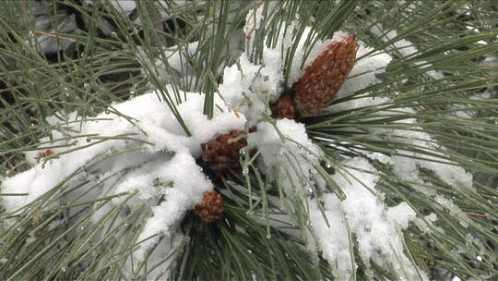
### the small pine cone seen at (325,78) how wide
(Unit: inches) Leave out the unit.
0.7

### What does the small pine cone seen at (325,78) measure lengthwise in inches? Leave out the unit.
1.8

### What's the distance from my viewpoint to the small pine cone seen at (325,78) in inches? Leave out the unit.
16.2

